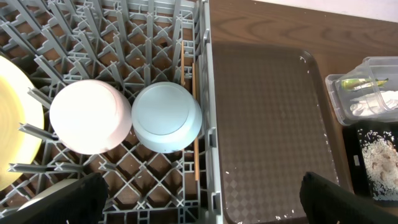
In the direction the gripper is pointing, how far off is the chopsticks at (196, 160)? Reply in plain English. To be level with the chopsticks at (196, 160), the gripper must still advance 22.6 centimetres.
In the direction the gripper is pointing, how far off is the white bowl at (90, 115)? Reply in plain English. To be level with the white bowl at (90, 115), the gripper must still advance 18.5 centimetres.
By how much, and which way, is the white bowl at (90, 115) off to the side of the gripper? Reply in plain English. The left/right displacement of the white bowl at (90, 115) relative to the tool tip is 15.7 centimetres left.
